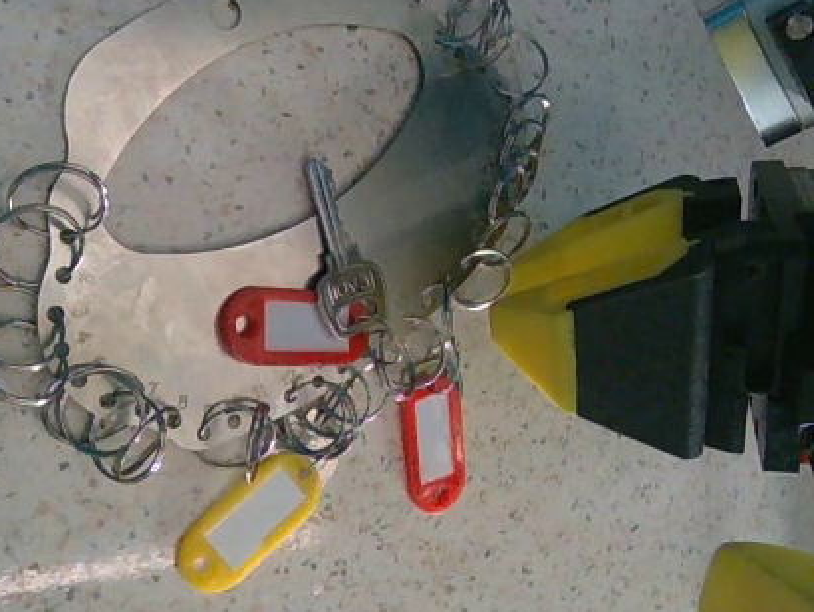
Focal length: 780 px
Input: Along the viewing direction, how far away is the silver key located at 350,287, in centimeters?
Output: 23.4
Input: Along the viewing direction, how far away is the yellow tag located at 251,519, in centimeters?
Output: 22.8
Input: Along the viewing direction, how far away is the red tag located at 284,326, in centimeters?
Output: 22.1
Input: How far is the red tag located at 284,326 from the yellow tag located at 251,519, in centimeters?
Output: 5.8
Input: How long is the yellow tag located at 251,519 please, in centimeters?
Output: 5.0
